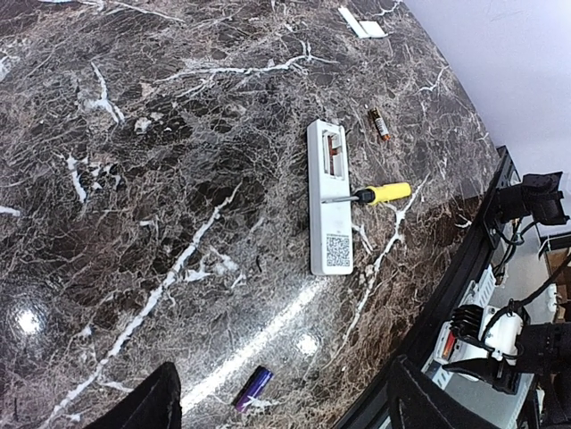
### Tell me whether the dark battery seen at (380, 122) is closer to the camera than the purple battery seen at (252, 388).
No.

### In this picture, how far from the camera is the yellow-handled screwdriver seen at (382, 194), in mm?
Roughly 303mm from the viewpoint.

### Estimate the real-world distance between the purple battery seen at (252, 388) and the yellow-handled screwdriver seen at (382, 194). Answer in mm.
About 221mm apart.

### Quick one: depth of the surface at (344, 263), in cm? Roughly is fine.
27cm or so.

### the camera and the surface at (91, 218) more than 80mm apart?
Yes.

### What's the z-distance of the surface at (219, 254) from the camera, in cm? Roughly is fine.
Approximately 24cm.

